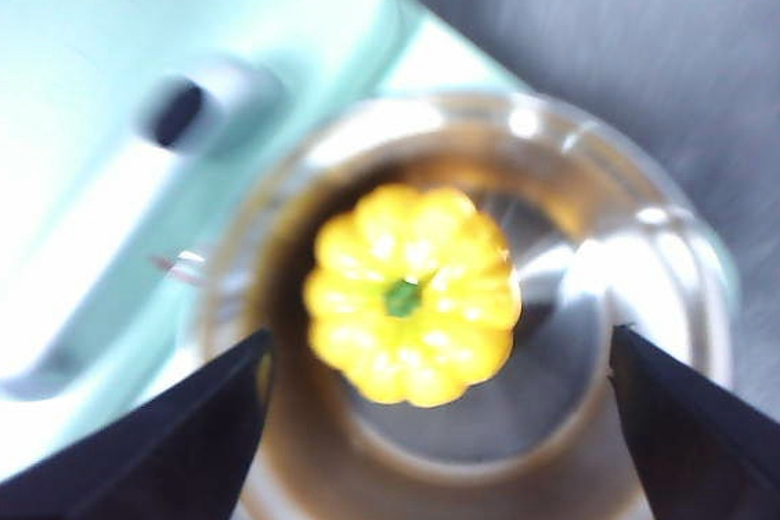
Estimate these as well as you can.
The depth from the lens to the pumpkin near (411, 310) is 211 millimetres.
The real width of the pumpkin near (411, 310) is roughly 77 millimetres.
